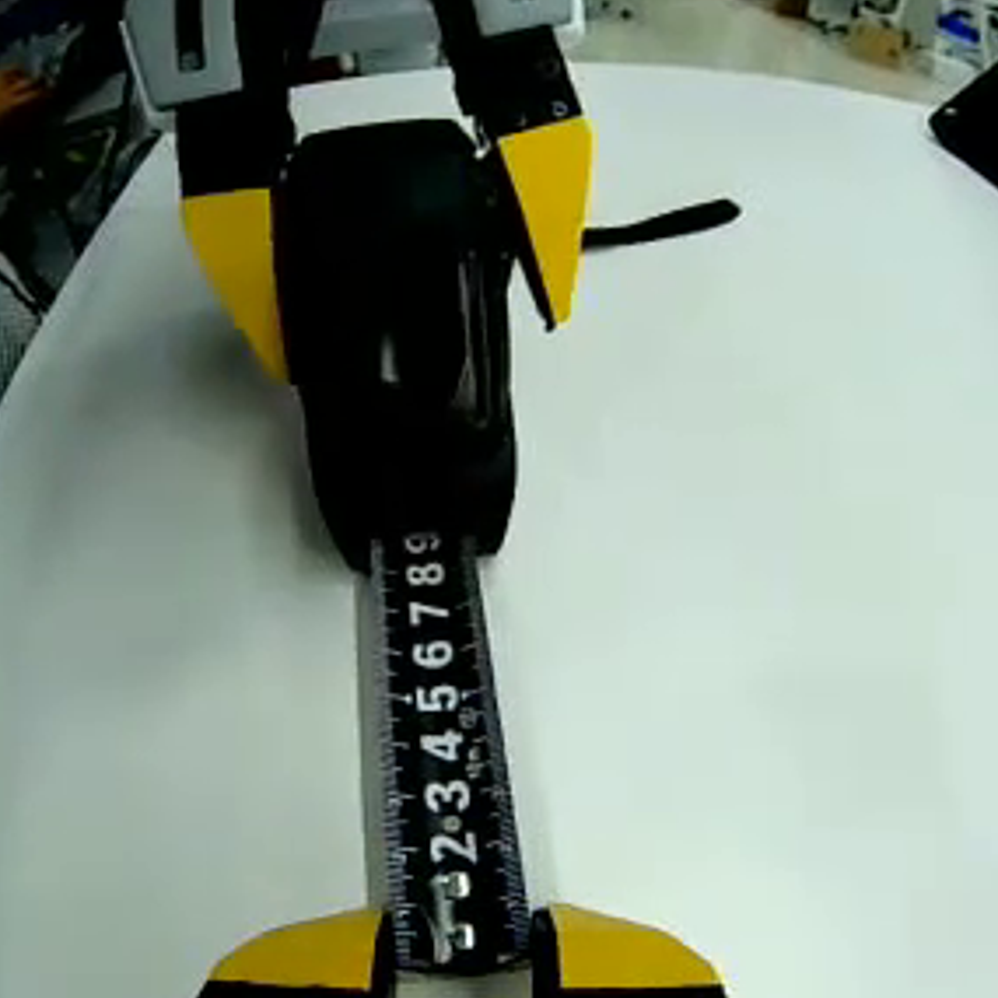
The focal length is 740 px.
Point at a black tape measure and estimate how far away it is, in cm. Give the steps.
Pixel: (446, 793)
Endpoints: (382, 756), (501, 749)
Size in the image = sqrt((501 - 382)^2 + (756 - 749)^2) = 119 px
True size: about 2.2 cm
Distance = focal length * true size / size in the image = 740 * 2.2 / 119 = 13.7 cm
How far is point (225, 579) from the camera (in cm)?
18.1
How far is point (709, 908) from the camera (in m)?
0.127
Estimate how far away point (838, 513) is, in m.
0.183
